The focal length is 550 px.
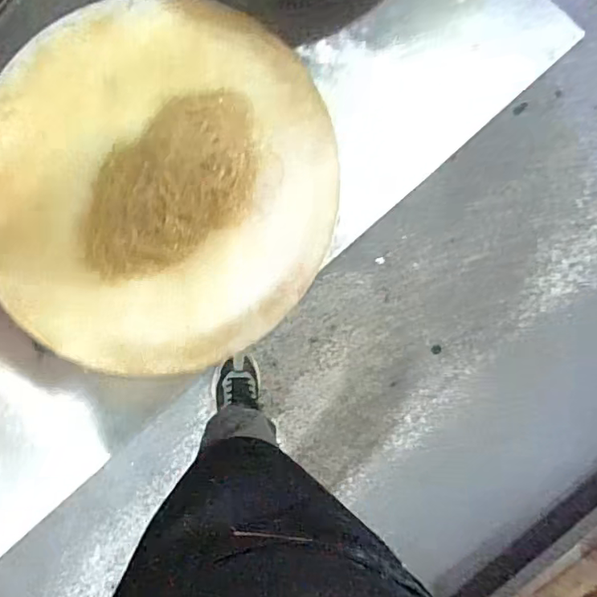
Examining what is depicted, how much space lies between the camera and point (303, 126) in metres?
0.610

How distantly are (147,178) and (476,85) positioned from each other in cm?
37.7

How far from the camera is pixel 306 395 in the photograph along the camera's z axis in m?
1.400

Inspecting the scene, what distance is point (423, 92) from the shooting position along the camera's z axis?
666 millimetres

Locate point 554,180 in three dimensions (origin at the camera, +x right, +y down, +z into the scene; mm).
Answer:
(607, -281, 1536)

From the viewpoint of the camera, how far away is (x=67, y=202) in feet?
1.911

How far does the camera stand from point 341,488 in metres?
1.379

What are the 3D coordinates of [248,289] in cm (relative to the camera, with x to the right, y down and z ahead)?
(-5.8, -0.8, 58.8)

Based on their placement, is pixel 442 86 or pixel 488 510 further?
pixel 488 510

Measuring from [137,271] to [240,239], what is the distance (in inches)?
4.53

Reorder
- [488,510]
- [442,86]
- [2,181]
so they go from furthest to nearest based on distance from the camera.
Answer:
1. [488,510]
2. [442,86]
3. [2,181]

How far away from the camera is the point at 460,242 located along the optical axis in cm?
152.6

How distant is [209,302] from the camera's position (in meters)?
0.581

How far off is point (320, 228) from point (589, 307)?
3.617 feet

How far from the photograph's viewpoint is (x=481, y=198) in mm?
1538

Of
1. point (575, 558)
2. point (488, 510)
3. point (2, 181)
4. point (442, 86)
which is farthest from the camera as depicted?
point (488, 510)

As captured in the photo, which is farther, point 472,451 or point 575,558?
point 472,451

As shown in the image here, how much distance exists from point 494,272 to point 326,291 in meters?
0.427

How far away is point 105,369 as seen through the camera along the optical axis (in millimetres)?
567

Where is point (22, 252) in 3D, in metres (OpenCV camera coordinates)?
(-0.305, -0.051, 0.564)

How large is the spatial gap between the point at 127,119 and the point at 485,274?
1126mm

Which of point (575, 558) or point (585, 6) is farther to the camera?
point (585, 6)

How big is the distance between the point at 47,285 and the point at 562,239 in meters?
1.318
